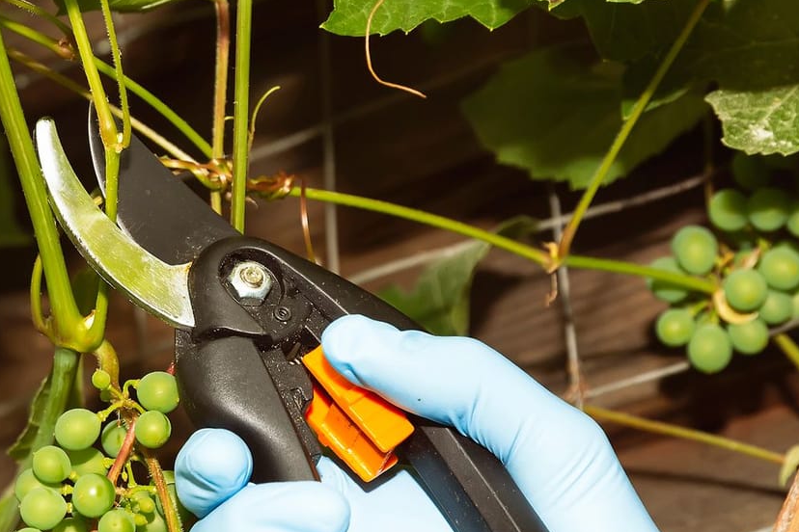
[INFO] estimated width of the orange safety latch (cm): 2
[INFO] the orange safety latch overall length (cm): 3
